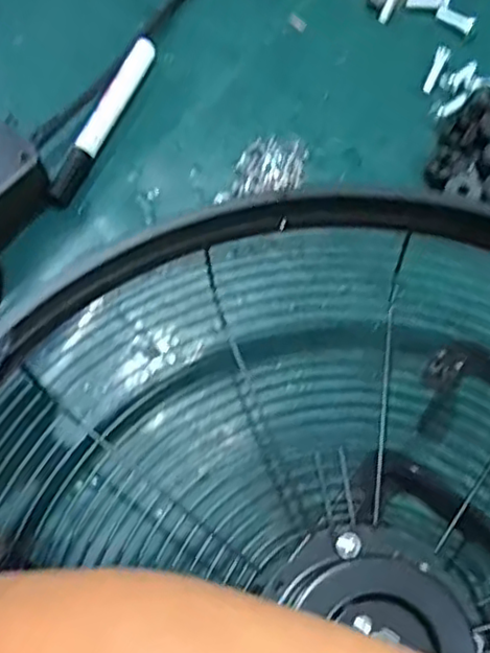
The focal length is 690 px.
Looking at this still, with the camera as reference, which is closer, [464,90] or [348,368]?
[348,368]

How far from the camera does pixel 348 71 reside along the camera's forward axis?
1.732 ft

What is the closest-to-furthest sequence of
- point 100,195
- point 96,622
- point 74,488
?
point 96,622
point 74,488
point 100,195

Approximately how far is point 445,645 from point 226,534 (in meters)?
0.147

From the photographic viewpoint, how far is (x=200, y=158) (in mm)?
501

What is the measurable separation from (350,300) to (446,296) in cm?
5.6

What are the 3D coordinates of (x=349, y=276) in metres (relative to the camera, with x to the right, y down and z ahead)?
(0.061, -0.029, 0.400)

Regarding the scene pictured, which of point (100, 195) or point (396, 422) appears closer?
point (396, 422)

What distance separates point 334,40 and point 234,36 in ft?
0.252

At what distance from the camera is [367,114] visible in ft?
1.697

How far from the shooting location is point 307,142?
1.658 ft

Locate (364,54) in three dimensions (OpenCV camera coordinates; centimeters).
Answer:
(9.1, -20.6, 53.2)

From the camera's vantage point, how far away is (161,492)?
0.414 meters

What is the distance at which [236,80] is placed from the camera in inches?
20.55

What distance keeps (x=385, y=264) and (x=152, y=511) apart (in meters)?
0.200

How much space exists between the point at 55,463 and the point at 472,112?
14.76 inches

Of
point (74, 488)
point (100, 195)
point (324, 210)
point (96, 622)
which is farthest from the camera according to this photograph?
point (100, 195)

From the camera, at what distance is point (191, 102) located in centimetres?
51.7

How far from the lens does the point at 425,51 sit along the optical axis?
1.744ft

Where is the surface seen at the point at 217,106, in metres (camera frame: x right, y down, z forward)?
(-0.020, -0.162, 0.515)

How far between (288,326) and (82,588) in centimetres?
20.4

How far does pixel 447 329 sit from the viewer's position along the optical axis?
0.408 m

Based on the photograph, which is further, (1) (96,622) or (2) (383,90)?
(2) (383,90)
